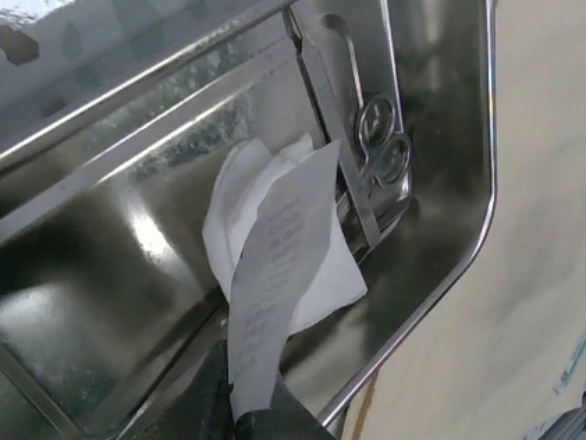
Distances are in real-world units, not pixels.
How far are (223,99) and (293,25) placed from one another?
0.131 feet

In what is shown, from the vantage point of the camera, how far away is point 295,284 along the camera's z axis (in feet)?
0.369

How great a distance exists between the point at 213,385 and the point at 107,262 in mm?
80

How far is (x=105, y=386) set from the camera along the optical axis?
182mm

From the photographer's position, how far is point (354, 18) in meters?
0.222

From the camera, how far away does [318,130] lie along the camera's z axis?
0.224 metres

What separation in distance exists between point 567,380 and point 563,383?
0.045ft

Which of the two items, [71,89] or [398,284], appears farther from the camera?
[398,284]

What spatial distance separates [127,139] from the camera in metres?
0.164

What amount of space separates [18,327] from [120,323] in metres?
0.034

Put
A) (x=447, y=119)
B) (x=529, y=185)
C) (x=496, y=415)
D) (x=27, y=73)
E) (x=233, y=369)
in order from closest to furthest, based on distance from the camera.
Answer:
(x=233, y=369) → (x=27, y=73) → (x=447, y=119) → (x=529, y=185) → (x=496, y=415)

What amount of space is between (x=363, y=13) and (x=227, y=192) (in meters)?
0.100

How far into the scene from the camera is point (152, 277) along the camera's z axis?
0.184 m

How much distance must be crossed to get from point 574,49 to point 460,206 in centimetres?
19.2

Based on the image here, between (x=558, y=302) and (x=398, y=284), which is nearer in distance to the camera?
(x=398, y=284)

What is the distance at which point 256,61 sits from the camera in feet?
0.632

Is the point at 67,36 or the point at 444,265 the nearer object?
the point at 67,36

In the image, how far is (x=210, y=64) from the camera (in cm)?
17.9

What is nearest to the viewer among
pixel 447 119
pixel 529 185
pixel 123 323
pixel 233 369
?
pixel 233 369

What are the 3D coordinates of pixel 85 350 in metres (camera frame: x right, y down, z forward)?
(-0.068, 0.042, 0.172)

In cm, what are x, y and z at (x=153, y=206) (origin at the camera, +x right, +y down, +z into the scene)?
(-4.6, -0.4, 17.7)

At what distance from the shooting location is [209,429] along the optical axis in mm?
83

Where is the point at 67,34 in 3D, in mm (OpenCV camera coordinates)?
(-60, -49, 144)
